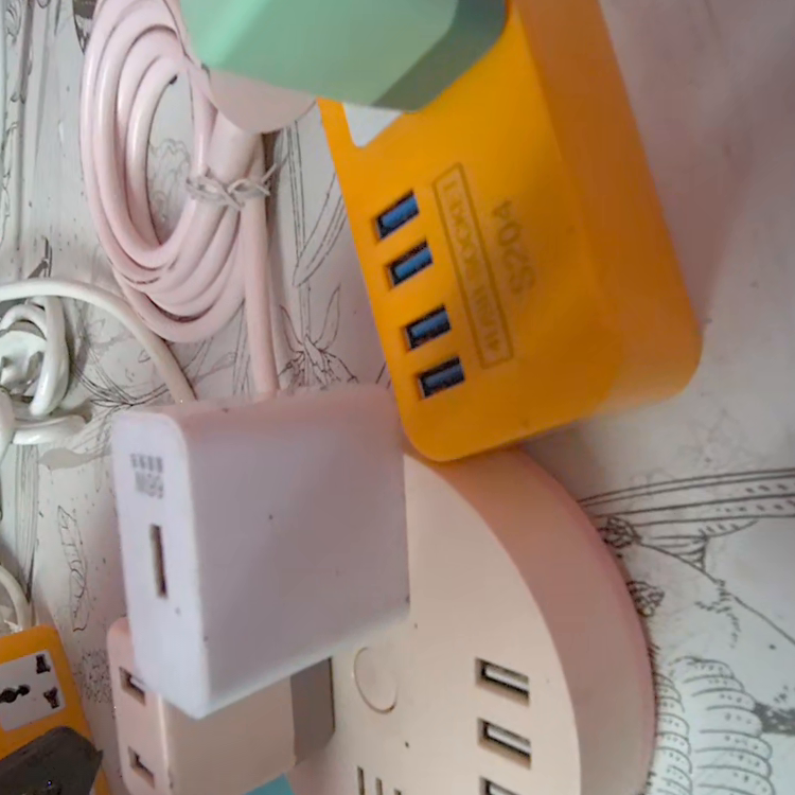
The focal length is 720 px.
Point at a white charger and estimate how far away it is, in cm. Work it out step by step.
Pixel: (260, 491)
Endpoints: (251, 401), (279, 682)
Size in pixels = √((279 - 251)² + (682 - 401)²) = 282 px
Actual size ≈ 4.9 cm
Distance = focal length × actual size / size in pixels = 720 × 4.9 / 282 = 12.5 cm
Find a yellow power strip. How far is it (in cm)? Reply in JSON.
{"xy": [522, 275], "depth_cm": 12.3}
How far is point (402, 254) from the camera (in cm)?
14.3
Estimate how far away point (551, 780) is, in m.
0.136
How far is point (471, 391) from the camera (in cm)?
13.4
